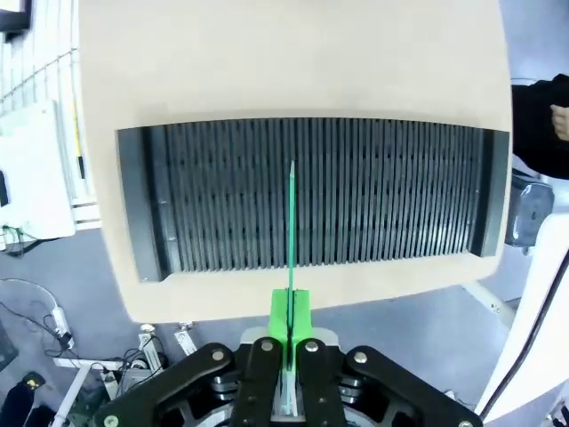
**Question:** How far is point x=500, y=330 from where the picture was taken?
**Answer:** 68.3 inches

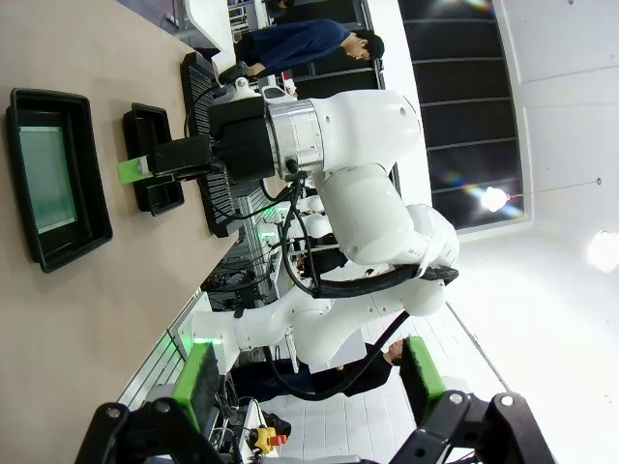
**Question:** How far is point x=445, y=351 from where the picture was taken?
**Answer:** 136.1 inches

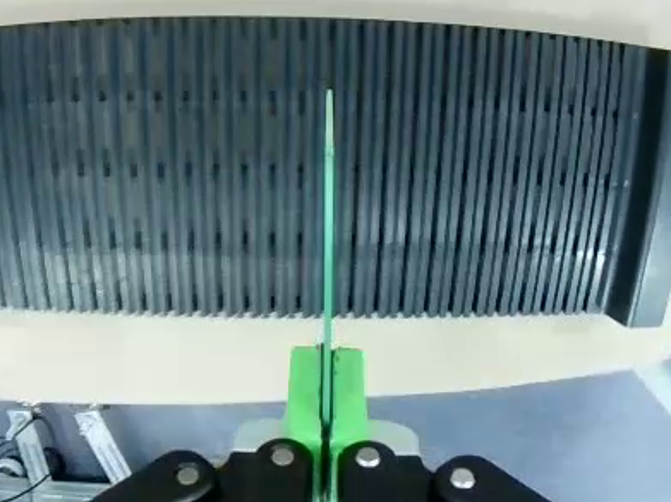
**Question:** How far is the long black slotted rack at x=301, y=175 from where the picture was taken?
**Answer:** 13.6 inches

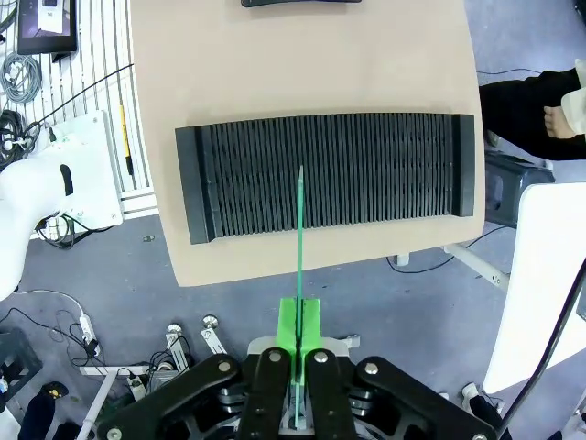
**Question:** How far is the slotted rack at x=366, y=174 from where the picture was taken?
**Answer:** 20.3 inches

